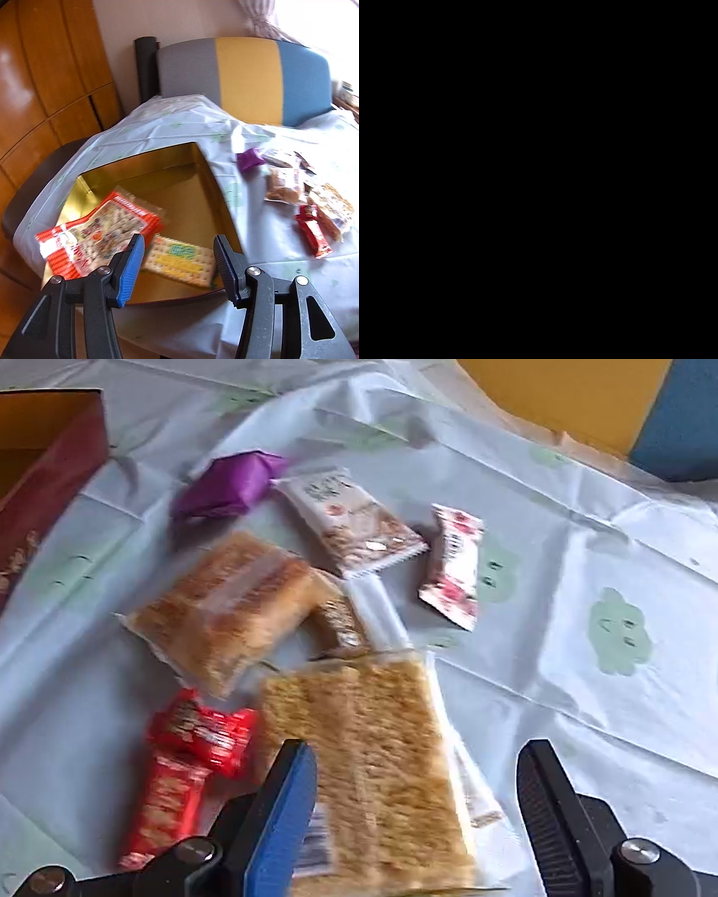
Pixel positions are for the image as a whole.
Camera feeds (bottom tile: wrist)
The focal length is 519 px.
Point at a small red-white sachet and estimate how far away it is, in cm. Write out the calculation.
Position in the image: (456, 564)
Opposite edges: (428, 562), (477, 572)
Size in pixels = √((477 - 428)² + (572 - 562)²) = 50 px
Physical size ≈ 2.8 cm
Depth = focal length · physical size / size in pixels = 519 · 2.8 / 50 = 29.1 cm
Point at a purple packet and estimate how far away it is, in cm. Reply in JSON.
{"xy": [229, 485], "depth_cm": 27.5}
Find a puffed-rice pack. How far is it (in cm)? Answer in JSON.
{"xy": [367, 767], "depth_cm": 18.6}
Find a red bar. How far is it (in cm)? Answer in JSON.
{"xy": [181, 767], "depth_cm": 17.7}
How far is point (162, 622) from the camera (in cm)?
21.5
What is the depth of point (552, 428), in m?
0.872
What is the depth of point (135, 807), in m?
0.176
